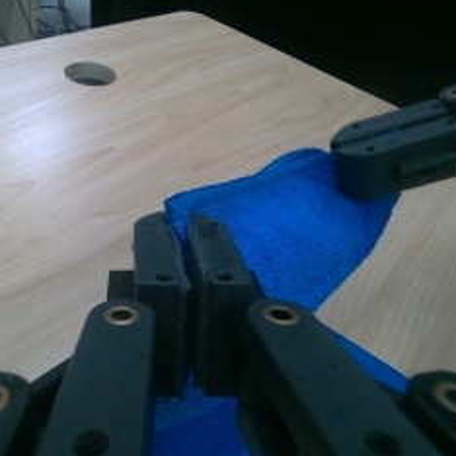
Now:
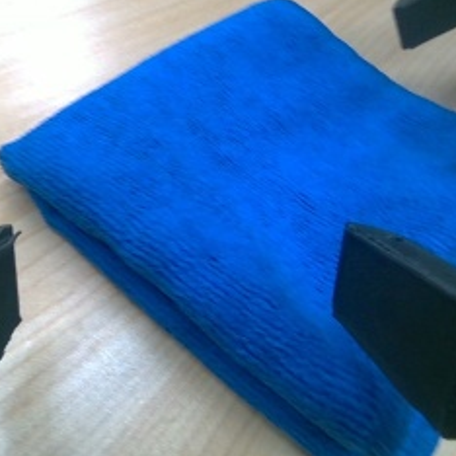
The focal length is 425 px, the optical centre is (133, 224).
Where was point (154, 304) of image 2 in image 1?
out of view
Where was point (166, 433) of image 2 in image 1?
out of view
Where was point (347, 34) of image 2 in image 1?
hidden
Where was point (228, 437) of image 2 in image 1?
out of view
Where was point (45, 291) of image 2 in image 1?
out of view
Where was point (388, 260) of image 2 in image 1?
on the gripper
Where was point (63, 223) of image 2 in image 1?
out of view
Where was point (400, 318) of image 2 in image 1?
on the gripper
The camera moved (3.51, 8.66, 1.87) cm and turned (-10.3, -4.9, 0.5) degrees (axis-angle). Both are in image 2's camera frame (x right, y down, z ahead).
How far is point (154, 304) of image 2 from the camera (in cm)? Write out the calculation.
In image 1: out of view, so can't triangulate
Estimated depth ≈ 12.8 cm
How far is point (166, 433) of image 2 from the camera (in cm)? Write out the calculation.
In image 1: out of view, so can't triangulate
Estimated depth ≈ 11.5 cm
